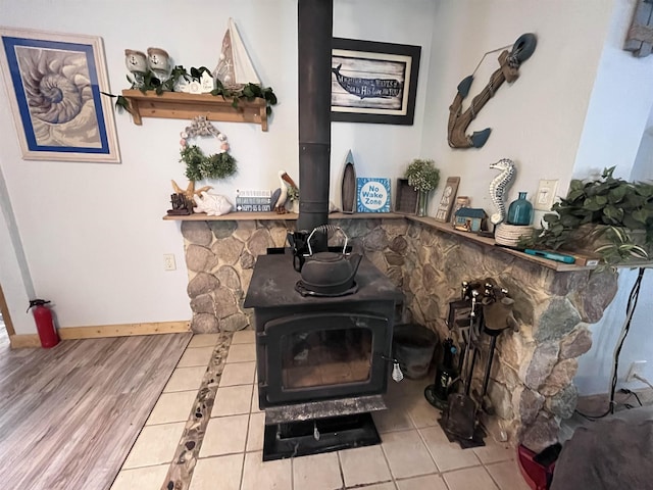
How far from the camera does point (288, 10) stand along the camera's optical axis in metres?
1.73

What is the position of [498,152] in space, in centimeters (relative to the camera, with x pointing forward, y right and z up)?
(138, 87, 47)

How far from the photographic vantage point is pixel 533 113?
1.18m

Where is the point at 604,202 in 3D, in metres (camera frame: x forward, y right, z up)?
(0.93, 0.95, 0.15)

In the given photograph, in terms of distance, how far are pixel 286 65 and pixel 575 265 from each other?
6.25ft

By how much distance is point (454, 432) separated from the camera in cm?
132

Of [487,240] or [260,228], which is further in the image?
[260,228]

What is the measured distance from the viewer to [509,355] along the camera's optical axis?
127cm

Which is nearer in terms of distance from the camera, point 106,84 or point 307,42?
point 307,42

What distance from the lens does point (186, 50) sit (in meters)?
1.70

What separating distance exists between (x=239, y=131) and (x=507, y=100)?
1.57 metres

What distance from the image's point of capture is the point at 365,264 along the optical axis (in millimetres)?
1543

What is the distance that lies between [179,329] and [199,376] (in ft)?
1.92

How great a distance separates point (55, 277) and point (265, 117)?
1829mm

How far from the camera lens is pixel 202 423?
1.36m

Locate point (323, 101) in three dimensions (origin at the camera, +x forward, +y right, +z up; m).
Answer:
(1.42, -0.01, 0.75)

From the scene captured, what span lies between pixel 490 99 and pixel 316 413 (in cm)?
174

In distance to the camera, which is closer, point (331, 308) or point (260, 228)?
point (331, 308)

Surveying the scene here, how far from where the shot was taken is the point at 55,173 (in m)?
1.74

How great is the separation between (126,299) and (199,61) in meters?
1.72

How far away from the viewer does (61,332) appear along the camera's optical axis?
77.5 inches

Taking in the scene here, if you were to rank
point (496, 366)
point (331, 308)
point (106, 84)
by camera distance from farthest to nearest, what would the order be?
point (106, 84) → point (496, 366) → point (331, 308)

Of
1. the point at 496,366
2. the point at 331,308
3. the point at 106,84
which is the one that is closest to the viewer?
the point at 331,308
